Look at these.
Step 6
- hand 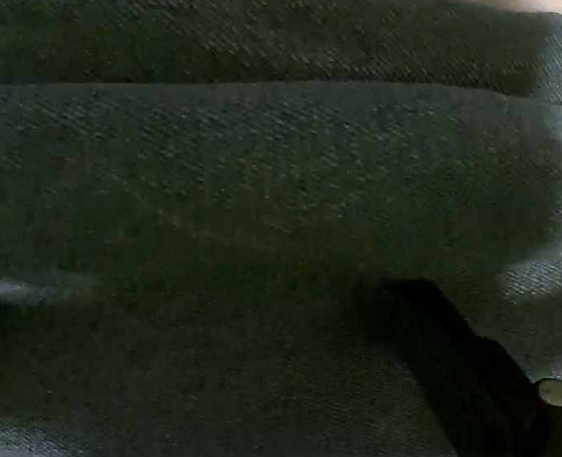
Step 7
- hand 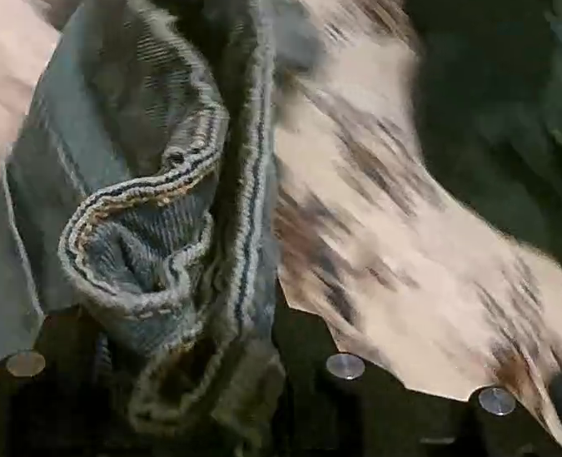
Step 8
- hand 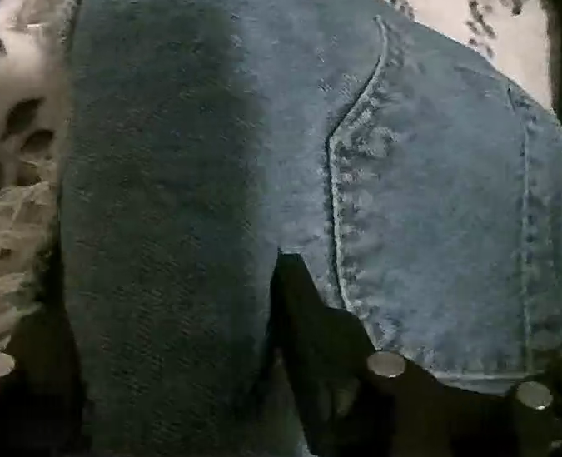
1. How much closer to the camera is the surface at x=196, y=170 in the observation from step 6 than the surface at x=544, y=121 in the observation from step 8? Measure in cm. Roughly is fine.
15 centimetres.
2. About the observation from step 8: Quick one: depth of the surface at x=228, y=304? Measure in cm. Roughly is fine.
10 centimetres.
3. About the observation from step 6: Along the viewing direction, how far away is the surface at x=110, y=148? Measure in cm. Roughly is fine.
8 centimetres.
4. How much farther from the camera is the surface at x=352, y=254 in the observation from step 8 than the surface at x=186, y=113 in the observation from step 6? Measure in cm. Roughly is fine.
7 centimetres.
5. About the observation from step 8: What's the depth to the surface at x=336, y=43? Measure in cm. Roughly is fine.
15 centimetres.
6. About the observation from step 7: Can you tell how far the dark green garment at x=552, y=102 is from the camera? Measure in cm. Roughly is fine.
63 centimetres.
